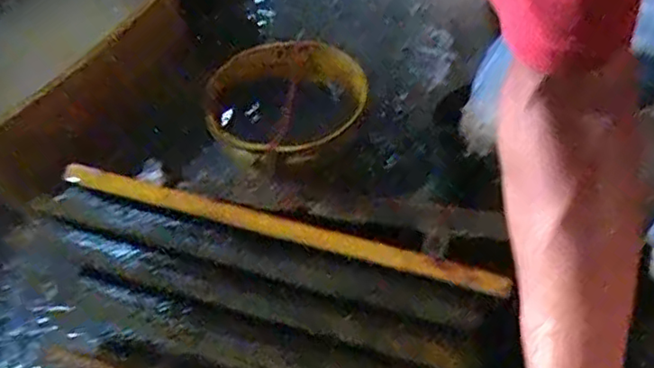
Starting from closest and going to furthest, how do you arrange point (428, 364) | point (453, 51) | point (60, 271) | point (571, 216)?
point (571, 216), point (428, 364), point (60, 271), point (453, 51)

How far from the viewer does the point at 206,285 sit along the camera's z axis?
639 mm

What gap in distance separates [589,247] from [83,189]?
53.5cm

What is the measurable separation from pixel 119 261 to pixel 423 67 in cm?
92.9

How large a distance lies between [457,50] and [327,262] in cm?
94.6

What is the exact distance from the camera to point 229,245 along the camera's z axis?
0.66 meters

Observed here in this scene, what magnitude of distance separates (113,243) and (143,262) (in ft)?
0.14

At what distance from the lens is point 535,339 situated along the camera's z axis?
14.77 inches

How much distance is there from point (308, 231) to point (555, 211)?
348mm

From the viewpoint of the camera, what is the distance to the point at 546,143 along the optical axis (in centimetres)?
35.9

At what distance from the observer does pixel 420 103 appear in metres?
1.38

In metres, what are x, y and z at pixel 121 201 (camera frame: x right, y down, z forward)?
(-0.224, 0.019, 0.685)

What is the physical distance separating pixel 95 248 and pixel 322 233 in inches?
9.66

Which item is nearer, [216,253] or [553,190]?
[553,190]

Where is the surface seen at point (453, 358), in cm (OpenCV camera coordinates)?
(12.1, 16.7, 60.1)

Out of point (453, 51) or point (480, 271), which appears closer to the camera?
point (480, 271)

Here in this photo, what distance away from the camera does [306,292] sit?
63.7 centimetres

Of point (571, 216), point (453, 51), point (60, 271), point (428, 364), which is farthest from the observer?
point (453, 51)

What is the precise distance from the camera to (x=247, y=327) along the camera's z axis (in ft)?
2.02

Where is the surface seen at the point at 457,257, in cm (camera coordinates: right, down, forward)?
(13.4, 7.6, 64.7)

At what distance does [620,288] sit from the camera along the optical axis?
1.227 ft

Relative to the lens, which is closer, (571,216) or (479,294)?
(571,216)

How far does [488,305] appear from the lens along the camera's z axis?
0.62m
